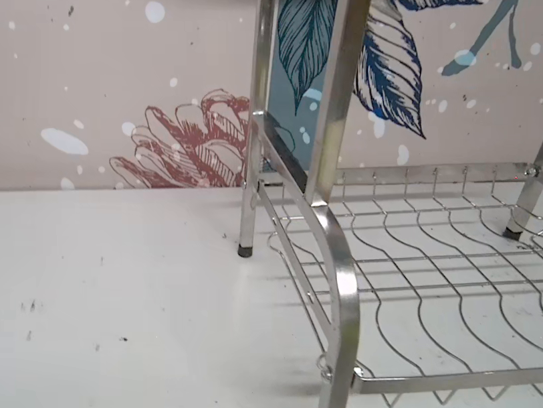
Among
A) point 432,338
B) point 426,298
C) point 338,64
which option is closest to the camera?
point 338,64

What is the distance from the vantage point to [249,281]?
0.466 metres

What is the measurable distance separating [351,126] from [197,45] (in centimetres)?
24.2

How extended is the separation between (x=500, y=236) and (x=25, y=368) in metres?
0.539

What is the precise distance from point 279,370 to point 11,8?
485 millimetres

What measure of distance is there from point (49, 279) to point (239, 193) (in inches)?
10.88

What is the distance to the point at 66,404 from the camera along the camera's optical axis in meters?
0.311

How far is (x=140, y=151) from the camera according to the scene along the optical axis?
614 millimetres

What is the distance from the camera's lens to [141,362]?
1.172 feet

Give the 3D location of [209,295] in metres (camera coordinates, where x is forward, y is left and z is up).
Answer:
(0.438, 0.063, -0.084)

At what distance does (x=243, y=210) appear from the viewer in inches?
18.71

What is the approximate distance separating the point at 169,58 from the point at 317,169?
36.4 cm

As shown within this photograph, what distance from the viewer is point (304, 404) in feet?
1.161

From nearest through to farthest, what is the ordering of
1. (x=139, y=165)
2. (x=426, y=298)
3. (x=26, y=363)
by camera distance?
(x=26, y=363)
(x=426, y=298)
(x=139, y=165)

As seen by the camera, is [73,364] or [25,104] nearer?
[73,364]

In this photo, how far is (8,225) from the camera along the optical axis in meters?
0.484

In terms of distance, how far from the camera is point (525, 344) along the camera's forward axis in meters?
0.452

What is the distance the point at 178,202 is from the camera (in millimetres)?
577

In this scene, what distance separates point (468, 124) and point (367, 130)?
14.1 centimetres

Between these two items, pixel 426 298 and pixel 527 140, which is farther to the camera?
pixel 527 140

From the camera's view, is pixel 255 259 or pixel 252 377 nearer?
pixel 252 377

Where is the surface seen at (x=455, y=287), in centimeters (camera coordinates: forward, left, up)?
(50.6, -17.5, -7.9)

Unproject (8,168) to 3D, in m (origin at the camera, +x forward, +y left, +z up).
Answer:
(0.571, 0.368, 0.049)
